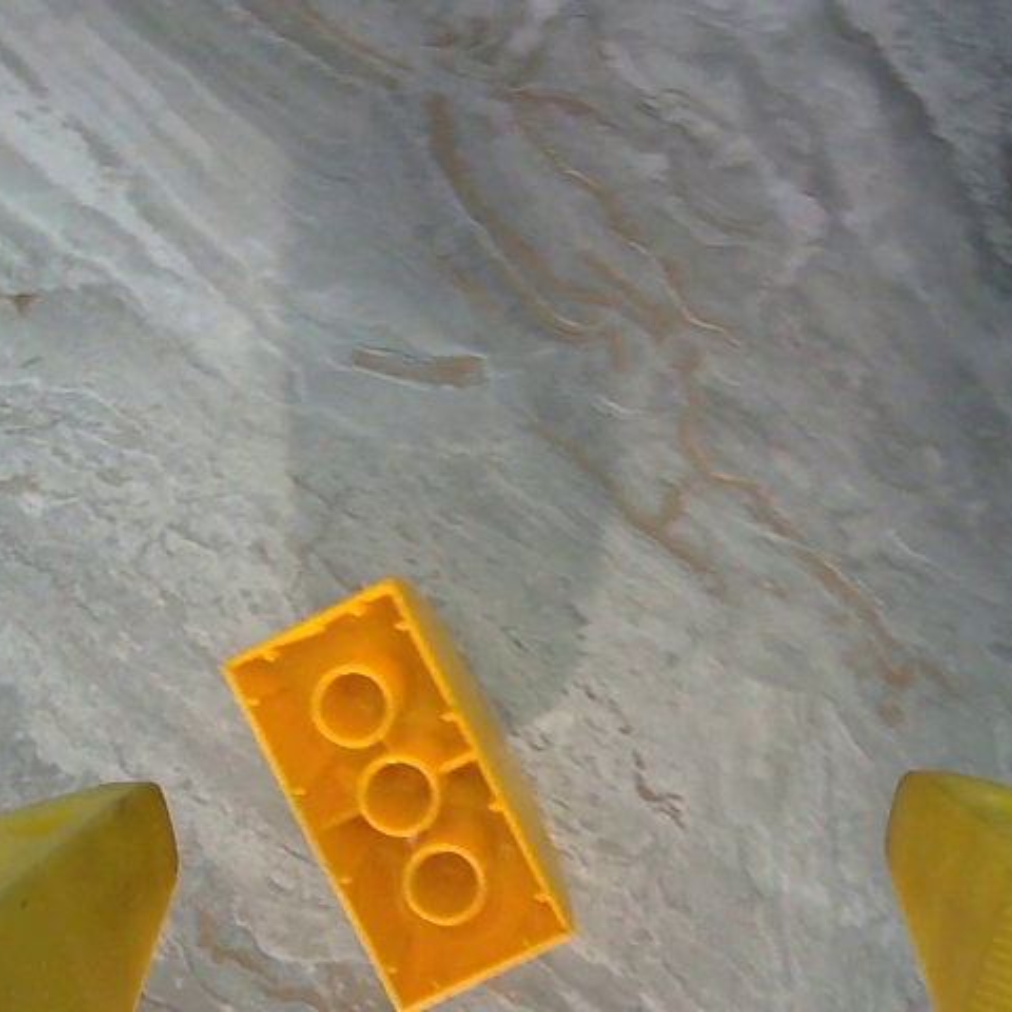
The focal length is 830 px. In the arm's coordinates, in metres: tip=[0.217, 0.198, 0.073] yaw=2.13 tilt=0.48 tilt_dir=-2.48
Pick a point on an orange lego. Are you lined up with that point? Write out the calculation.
Orange lego: pixel (374, 726)
Spot straight below the gripper: (547, 709)
Error right in the image ≈ -0.028 m
Error up in the image ≈ 0.001 m
Image right, in the arm's axes = (cos(yaw), sin(yaw)) = (cos(2.13), sin(2.13)) = (-0.531, 0.848)
Image up, in the arm's axes = (-sin(yaw), cos(yaw)) = (-0.848, -0.531)
Move = error right · image right + error up · image up = -0.028 · (-0.531, 0.848) + 0.001 · (-0.848, -0.531) = (0.014, -0.024) m
New position = tip + move = (0.217, 0.198) + (0.014, -0.024) = (0.231, 0.174) m
Length of the move = √(0.014² + (-0.024)²) = 0.028 m
Lined up (within 0.02 m)? 0.028 ≥ 0.02, so no
